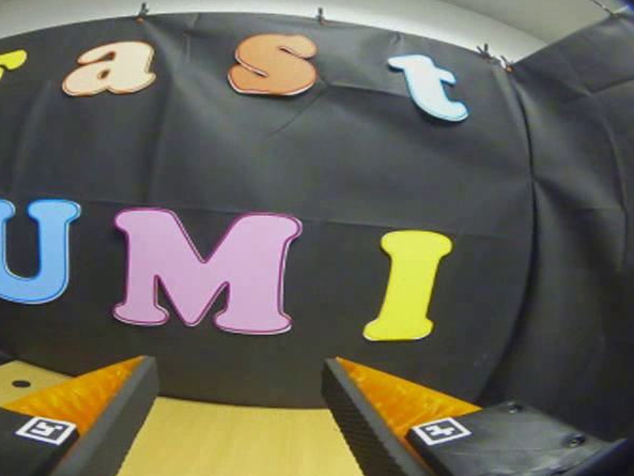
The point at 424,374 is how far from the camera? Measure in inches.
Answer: 28.1 in.
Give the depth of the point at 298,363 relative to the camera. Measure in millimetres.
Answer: 649 mm.
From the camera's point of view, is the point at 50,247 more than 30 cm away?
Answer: Yep.
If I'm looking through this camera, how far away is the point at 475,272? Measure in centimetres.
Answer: 71.7 cm.
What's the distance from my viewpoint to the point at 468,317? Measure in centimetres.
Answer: 72.2 cm.
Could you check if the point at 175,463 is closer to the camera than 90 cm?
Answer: Yep.
